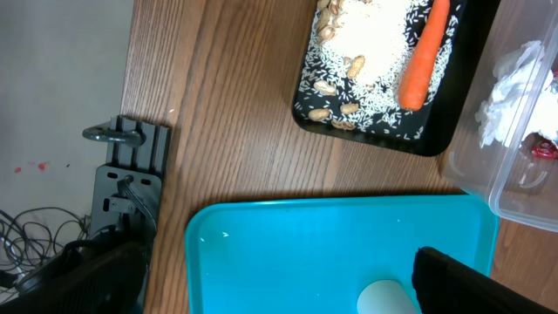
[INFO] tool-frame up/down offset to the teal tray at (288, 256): down 8 inches
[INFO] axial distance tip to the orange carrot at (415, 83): 10 inches
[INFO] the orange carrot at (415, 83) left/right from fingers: right 6 inches
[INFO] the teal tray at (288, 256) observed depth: 15 inches
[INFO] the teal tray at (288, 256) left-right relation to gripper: right
